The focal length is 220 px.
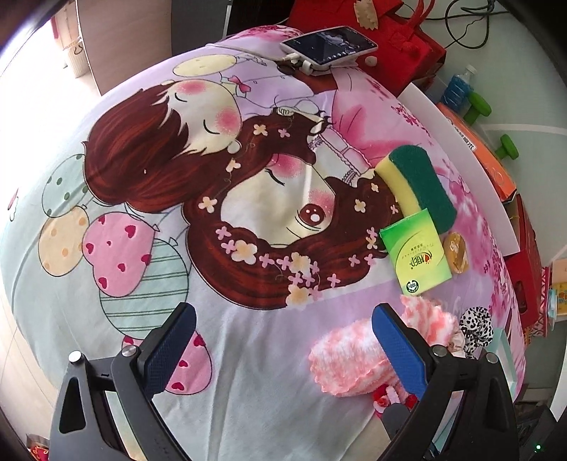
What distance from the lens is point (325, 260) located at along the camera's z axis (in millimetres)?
161

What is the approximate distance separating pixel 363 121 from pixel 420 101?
183mm

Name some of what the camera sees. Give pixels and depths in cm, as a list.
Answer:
- bedsheet (248,372): 12.8 cm

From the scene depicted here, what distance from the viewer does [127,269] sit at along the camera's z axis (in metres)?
0.122

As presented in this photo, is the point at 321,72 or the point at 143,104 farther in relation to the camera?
the point at 321,72

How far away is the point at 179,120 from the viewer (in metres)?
0.147

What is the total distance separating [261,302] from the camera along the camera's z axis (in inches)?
5.56

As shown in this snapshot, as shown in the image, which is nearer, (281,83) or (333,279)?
(333,279)

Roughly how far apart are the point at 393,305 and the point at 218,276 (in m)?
0.145

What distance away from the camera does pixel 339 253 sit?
16.5 cm

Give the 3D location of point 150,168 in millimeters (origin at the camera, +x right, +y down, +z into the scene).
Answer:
(-104, -60, 142)

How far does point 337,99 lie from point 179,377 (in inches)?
12.40

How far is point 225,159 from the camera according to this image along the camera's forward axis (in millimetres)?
158

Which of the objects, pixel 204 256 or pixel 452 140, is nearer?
pixel 204 256

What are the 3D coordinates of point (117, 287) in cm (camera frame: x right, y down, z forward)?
(-11.5, 3.0, 11.8)

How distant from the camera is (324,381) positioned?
0.128 metres

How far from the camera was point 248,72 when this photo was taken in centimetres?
17.4

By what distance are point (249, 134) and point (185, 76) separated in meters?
0.101
